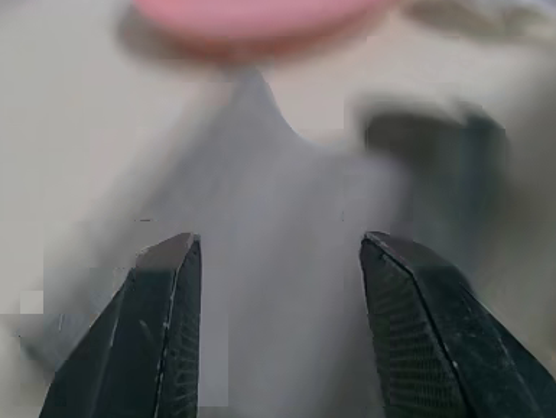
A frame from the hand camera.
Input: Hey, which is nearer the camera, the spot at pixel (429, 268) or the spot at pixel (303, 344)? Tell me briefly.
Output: The spot at pixel (429, 268).
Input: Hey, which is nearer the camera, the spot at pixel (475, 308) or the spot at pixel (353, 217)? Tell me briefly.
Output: The spot at pixel (475, 308).
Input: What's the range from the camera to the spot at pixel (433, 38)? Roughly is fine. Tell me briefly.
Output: Around 32 centimeters.
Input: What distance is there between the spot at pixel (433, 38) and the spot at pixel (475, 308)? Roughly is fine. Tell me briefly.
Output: Roughly 27 centimeters in a straight line.
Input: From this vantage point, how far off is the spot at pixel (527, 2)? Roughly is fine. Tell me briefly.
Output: Roughly 29 centimeters.
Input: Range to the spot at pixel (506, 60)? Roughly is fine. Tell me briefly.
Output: Around 29 centimeters.
